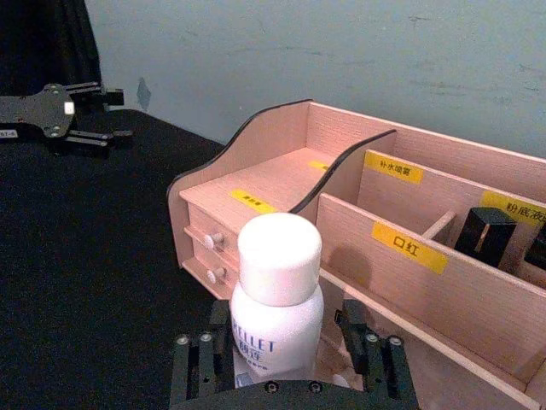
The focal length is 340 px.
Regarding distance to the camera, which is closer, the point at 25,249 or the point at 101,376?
the point at 101,376

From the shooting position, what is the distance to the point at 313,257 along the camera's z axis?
13.2 cm

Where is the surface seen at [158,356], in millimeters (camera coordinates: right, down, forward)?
(-85, 114, 252)

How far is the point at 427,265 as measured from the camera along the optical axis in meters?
0.209

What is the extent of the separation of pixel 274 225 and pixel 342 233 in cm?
12.2

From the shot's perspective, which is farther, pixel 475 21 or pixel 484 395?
pixel 475 21

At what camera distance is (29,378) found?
0.771ft

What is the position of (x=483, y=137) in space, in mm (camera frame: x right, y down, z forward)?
(218, -70, 342)

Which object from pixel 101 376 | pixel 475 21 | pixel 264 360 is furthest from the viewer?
pixel 475 21

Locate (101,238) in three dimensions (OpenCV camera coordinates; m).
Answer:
(-0.191, 0.038, 0.377)

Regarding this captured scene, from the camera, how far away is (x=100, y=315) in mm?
283

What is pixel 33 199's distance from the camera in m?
0.445

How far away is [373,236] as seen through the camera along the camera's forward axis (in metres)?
0.233

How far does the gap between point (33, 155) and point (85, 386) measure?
495 millimetres

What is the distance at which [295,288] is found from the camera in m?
0.134

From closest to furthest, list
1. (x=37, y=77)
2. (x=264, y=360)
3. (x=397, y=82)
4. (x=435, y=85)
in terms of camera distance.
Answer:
1. (x=264, y=360)
2. (x=435, y=85)
3. (x=397, y=82)
4. (x=37, y=77)

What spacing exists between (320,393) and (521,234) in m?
0.194

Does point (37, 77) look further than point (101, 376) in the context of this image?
Yes

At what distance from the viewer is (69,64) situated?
0.829 m

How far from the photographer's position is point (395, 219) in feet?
0.935

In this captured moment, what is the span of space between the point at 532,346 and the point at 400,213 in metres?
0.125

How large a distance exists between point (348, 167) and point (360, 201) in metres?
0.044

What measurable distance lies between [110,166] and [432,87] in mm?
475
